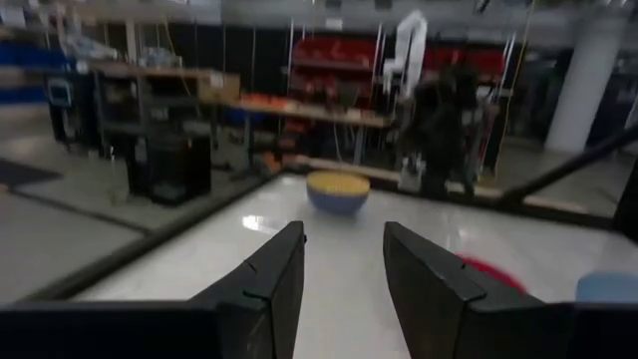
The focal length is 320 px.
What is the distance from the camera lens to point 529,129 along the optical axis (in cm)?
445.3

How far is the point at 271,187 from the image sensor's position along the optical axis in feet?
2.38

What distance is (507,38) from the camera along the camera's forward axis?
3852 mm

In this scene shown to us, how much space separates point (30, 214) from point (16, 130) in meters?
3.29

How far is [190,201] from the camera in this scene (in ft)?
9.21

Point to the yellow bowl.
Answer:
[337, 191]

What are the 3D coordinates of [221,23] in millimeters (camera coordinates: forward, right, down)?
(4325, -1344, -2153)

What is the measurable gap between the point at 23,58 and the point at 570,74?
723.2 centimetres

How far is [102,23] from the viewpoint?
4407 millimetres

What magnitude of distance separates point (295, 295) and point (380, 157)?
332.7cm

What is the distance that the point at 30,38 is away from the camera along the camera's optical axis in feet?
14.03

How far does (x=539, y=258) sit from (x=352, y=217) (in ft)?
1.04

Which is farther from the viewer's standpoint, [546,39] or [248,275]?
[546,39]

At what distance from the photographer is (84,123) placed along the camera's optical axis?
3535 mm

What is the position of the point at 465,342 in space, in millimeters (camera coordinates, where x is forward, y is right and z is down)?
(60, 27, 30)

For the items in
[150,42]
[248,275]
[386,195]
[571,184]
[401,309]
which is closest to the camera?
[248,275]

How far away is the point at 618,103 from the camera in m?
4.11

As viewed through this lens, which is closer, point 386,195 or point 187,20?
point 386,195
